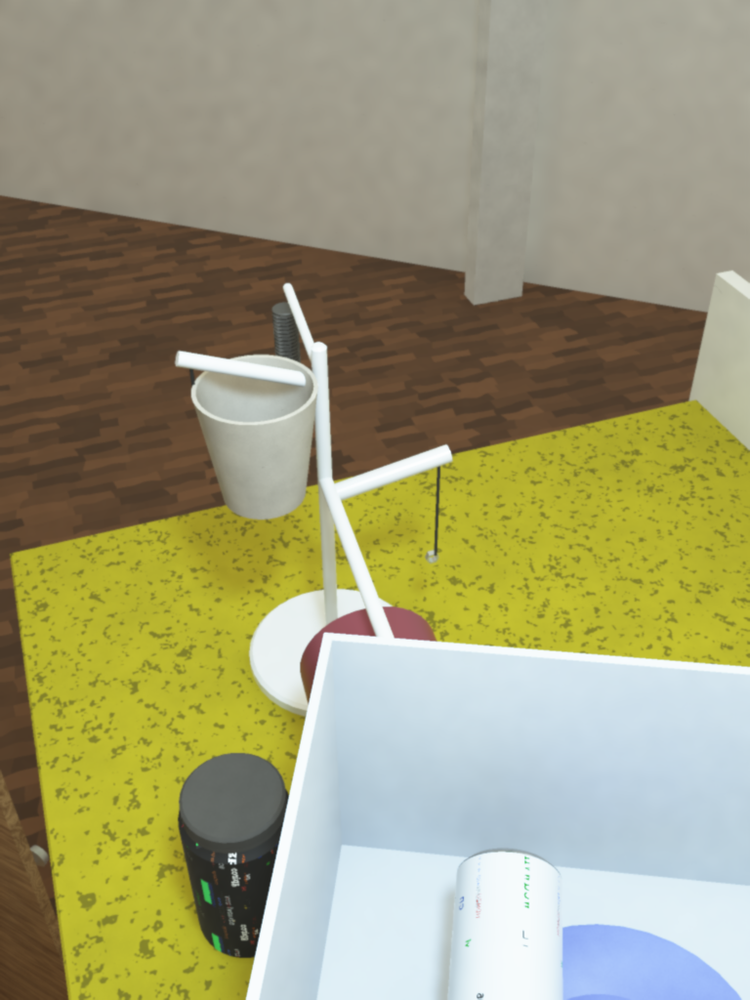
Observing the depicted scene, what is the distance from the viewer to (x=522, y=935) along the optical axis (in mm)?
610

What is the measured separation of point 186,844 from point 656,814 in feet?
1.015

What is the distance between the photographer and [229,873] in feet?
2.108

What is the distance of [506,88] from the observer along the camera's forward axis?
2.833 m

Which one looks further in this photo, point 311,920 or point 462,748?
point 462,748

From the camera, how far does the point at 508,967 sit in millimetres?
596

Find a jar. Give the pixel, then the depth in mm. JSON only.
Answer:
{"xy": [231, 846], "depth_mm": 629}

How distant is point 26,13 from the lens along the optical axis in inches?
133.76

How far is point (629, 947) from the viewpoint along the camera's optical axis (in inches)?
26.29

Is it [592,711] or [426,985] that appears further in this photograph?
[426,985]

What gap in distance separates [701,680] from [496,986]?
209 mm

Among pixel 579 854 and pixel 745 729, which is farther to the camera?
pixel 579 854

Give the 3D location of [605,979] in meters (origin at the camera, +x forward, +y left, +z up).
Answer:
(0.660, -0.144, -0.298)

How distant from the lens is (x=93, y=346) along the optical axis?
3062mm

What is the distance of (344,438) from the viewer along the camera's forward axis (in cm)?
270.2

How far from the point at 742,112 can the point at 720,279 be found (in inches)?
77.04

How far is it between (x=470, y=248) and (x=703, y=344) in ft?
6.721

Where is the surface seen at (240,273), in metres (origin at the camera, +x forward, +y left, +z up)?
(3.399, 0.430, 0.723)
